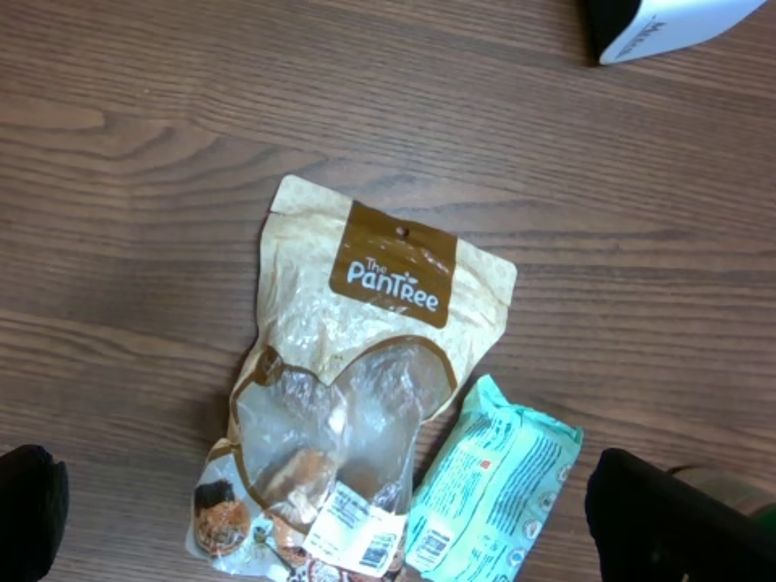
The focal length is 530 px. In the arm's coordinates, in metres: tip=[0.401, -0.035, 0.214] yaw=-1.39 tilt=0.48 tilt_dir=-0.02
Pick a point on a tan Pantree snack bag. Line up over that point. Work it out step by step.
Tan Pantree snack bag: pixel (385, 296)
Spot straight below the gripper: (271, 357)
Error right in the image ≈ 0.060 m
Error up in the image ≈ 0.034 m
Image right, in the arm's axes = (cos(yaw), sin(yaw)) = (cos(-1.39), sin(-1.39)) = (0.180, -0.984)
Image up, in the arm's axes = (-sin(yaw), cos(yaw)) = (0.984, 0.180)
Move = error right × image right + error up × image up = 0.060 × (0.180, -0.984) + 0.034 × (0.984, 0.180) = (0.044, -0.053) m
New position = tip + move = (0.401, -0.035) + (0.044, -0.053) = (0.445, -0.088) m
Distance to move = √(0.044² + (-0.053)²) = 0.069 m
Lined up before the move (within 0.02 m)? 0.069 ≥ 0.02, so no
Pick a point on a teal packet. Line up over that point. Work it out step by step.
Teal packet: pixel (497, 476)
Spot straight below the gripper: (271, 357)
Error right in the image ≈ 0.131 m
Error up in the image ≈ -0.070 m
Image right, in the arm's axes = (cos(yaw), sin(yaw)) = (cos(-1.39), sin(-1.39)) = (0.180, -0.984)
Image up, in the arm's axes = (-sin(yaw), cos(yaw)) = (0.984, 0.180)
Move = error right × image right + error up × image up = 0.131 × (0.180, -0.984) + (-0.070) × (0.984, 0.180) = (-0.045, -0.142) m
New position = tip + move = (0.401, -0.035) + (-0.045, -0.142) = (0.356, -0.177) m
Distance to move = √((-0.045)² + (-0.142)²) = 0.149 m
Lined up before the move (within 0.02 m)? 0.149 ≥ 0.02, so no
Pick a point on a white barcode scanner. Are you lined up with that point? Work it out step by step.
White barcode scanner: pixel (641, 29)
Spot straight below the gripper: (271, 357)
Error right in the image ≈ 0.202 m
Error up in the image ≈ 0.185 m
Image right, in the arm's axes = (cos(yaw), sin(yaw)) = (cos(-1.39), sin(-1.39)) = (0.180, -0.984)
Image up, in the arm's axes = (-sin(yaw), cos(yaw)) = (0.984, 0.180)
Move = error right × image right + error up × image up = 0.202 × (0.180, -0.984) + 0.185 × (0.984, 0.180) = (0.218, -0.165) m
New position = tip + move = (0.401, -0.035) + (0.218, -0.165) = (0.619, -0.200) m
Distance to move = √(0.218² + (-0.165)²) = 0.273 m
Lined up (within 0.02 m)? 0.273 ≥ 0.02, so no
